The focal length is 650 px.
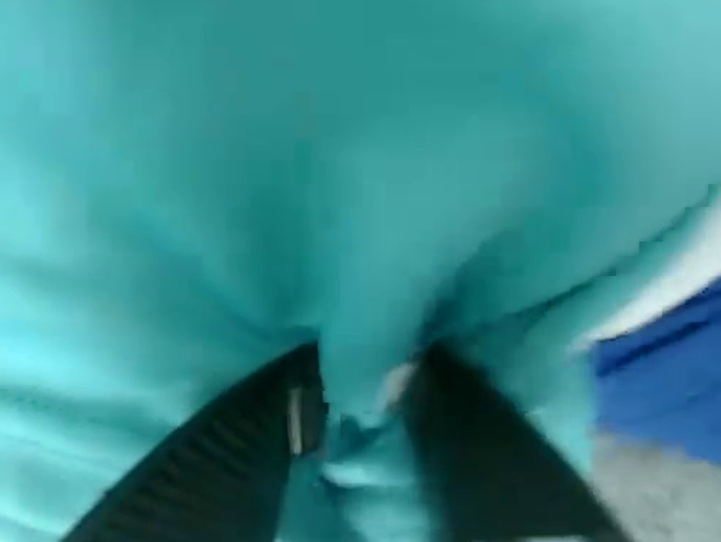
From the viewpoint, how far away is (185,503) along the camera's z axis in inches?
3.58

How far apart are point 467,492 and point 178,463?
43 mm

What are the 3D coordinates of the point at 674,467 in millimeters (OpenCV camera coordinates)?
(62, 39, 130)

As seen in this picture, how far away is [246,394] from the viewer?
0.11 m

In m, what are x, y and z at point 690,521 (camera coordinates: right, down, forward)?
(0.067, 0.051, 0.135)

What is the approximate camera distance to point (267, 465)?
0.10m

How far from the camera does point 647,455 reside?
129mm

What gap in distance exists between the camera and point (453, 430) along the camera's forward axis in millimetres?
101

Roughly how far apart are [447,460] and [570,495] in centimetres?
1.7

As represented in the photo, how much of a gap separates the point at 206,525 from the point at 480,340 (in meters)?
0.06

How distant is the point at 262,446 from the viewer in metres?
0.10

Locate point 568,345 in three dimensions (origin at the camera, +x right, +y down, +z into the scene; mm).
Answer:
(36, 13, 113)

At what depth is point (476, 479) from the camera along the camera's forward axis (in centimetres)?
9.1

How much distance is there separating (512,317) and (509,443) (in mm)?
24

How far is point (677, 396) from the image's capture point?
0.12m

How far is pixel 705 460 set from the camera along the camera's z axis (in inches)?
5.07

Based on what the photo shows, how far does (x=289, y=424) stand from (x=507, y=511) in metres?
0.04
